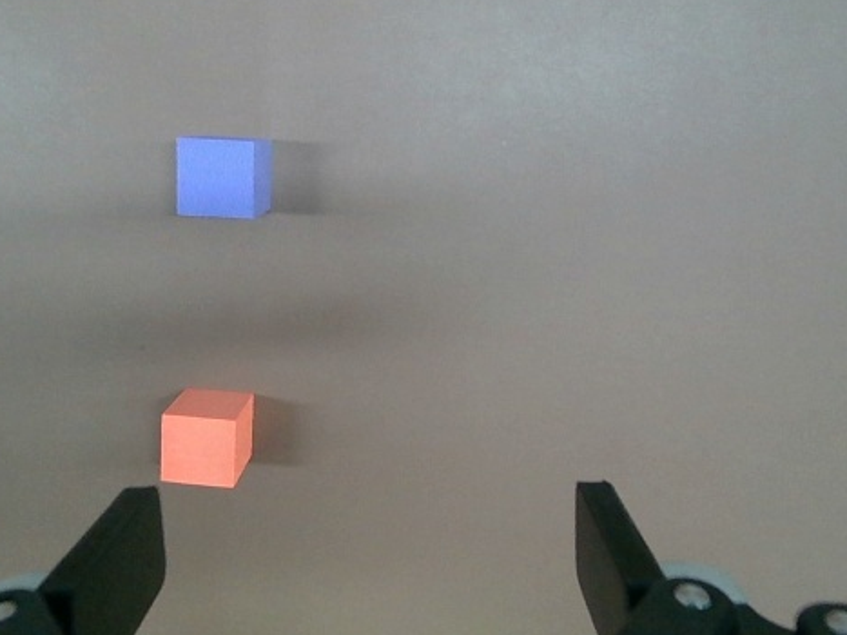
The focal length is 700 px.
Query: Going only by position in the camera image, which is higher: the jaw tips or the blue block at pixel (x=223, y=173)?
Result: The blue block at pixel (x=223, y=173) is higher in the camera image.
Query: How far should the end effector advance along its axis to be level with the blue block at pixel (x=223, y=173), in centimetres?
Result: Roughly 37.9 cm ahead of the tips.
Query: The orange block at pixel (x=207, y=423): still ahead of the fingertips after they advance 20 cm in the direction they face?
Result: yes
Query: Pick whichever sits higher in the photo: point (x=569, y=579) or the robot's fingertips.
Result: In the photo, the robot's fingertips appear higher than point (x=569, y=579).
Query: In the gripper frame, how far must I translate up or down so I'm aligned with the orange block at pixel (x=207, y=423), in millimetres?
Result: Move the gripper 136 mm down.
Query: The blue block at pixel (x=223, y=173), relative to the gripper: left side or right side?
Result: Left!
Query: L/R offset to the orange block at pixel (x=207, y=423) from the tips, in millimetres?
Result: About 155 mm left, I think.
